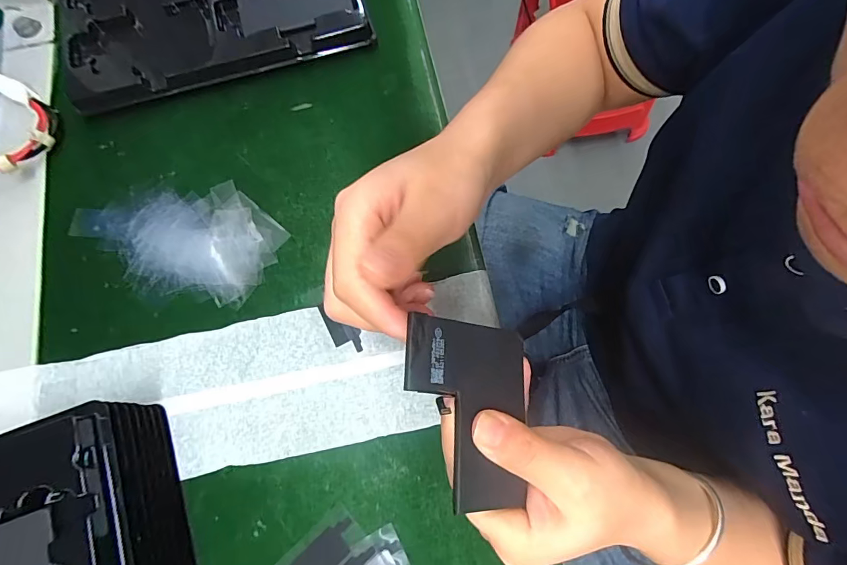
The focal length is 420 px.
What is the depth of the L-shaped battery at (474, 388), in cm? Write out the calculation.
Edge pixels: (465, 322), (465, 515)
True size ≈ 8.3 cm
Size in the image = 515 - 322 = 193 px
Depth = focal length × true size / size in the image = 420 × 8.3 / 193 = 18.1 cm
